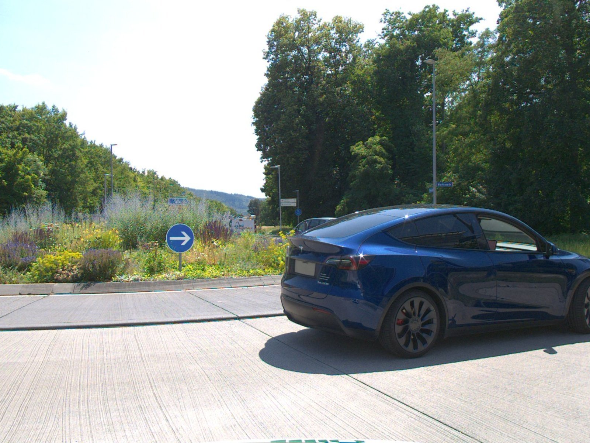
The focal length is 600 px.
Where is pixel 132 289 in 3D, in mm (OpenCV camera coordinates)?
(-2999, 1190, 10975)

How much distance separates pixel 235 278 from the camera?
12472 millimetres

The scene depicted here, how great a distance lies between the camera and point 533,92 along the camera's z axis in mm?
41382

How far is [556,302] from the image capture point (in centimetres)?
735

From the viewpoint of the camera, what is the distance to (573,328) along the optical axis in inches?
294

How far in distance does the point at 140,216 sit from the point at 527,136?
26439 millimetres

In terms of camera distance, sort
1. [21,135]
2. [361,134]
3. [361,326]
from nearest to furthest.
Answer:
[361,326], [361,134], [21,135]

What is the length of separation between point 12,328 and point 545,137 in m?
31.7

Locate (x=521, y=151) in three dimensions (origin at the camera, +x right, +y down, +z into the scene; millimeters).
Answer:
(14205, -4166, 37533)

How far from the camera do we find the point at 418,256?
21.3 ft

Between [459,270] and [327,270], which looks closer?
[327,270]

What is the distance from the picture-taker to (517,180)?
121 ft

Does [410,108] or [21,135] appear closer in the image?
[410,108]

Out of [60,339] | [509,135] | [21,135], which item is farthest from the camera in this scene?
[21,135]

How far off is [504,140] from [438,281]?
115ft

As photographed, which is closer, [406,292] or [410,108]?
[406,292]

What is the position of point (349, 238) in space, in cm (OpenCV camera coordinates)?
(58, 18, 637)

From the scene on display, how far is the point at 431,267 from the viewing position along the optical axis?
6516 mm

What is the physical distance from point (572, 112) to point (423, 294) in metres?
31.7

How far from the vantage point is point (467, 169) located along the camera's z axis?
41.5m

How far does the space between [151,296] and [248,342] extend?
3858 millimetres

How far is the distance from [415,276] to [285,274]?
1413 millimetres

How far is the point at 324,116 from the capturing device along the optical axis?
2574 inches
